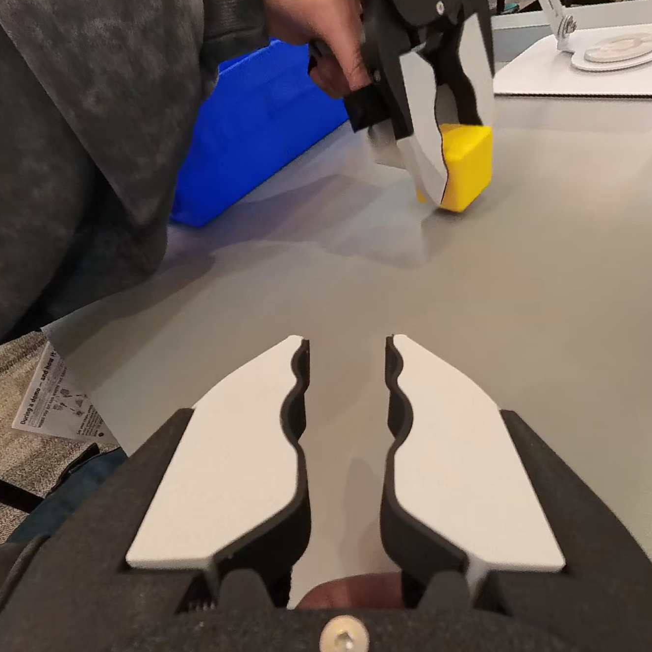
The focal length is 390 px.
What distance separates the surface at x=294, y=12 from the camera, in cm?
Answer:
27.2 cm
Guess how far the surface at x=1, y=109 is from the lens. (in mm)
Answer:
255 mm
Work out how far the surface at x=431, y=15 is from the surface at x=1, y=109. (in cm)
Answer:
25.2 cm
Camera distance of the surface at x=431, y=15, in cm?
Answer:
24.5 cm
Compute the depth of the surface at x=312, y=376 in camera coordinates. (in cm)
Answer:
23.5 cm
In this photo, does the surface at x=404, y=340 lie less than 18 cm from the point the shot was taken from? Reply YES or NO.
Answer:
YES
